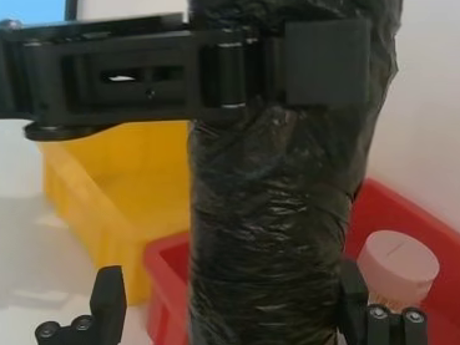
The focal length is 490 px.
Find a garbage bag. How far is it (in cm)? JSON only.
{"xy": [276, 173], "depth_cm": 12.1}
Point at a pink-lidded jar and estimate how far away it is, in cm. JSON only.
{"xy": [398, 267], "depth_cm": 30.9}
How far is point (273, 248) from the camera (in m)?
0.130
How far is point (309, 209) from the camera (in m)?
0.127
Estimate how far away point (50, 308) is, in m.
0.332
